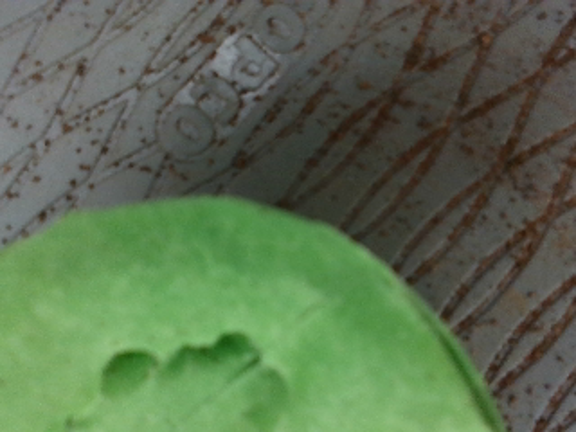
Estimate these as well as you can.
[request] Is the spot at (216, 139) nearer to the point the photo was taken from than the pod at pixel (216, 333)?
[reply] no
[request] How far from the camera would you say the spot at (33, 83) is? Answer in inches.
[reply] 3.5 in
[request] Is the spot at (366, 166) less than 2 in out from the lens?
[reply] no
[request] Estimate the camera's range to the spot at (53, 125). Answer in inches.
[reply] 3.4 in
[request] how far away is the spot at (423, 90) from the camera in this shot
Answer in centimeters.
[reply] 8.6 cm
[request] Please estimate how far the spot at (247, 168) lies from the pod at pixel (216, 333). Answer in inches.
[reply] 1.7 in
